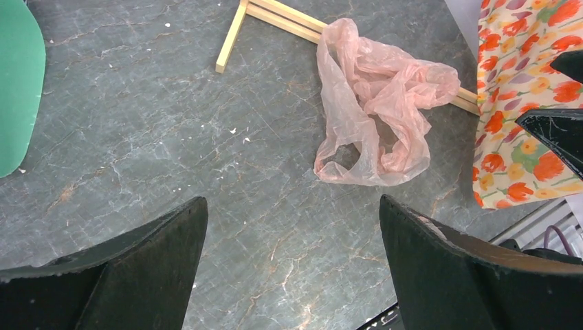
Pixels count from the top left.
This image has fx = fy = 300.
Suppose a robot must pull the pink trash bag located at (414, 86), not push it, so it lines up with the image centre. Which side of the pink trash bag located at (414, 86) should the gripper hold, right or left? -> left
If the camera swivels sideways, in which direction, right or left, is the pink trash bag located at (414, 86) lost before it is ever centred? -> left
